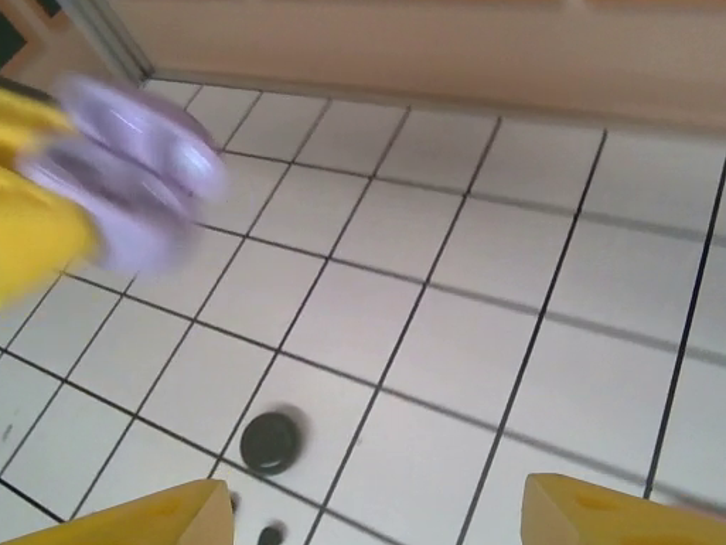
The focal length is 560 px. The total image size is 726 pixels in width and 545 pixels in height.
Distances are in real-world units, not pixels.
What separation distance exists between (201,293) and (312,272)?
114 millimetres

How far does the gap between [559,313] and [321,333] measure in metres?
0.196

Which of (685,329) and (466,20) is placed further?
(466,20)

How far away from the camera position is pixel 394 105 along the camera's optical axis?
61.5 centimetres

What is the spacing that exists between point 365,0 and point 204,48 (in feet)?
0.899

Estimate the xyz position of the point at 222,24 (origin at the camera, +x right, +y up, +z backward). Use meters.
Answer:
(-0.169, 0.299, -0.687)

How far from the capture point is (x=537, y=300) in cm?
44.5

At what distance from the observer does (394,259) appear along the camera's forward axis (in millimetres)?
505

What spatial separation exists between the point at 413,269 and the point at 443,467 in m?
0.174

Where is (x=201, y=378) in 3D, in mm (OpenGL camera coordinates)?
(-143, -95, -493)

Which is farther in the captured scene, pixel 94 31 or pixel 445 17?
pixel 94 31

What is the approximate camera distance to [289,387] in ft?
1.523

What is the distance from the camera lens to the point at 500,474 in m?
0.381

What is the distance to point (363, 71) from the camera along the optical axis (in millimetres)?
643

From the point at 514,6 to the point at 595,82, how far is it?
0.102 m

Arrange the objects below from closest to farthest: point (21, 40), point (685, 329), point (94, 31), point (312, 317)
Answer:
1. point (685, 329)
2. point (312, 317)
3. point (21, 40)
4. point (94, 31)

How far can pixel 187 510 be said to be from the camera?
0.075 meters

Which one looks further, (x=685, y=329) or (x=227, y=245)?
(x=227, y=245)

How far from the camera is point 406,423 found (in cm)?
41.9

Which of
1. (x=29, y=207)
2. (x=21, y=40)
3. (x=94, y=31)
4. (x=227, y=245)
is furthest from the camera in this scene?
(x=94, y=31)

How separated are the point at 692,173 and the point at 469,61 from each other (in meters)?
0.234

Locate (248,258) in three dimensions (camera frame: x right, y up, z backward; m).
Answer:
(-0.113, 0.013, -0.554)

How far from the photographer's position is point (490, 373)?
0.423 m
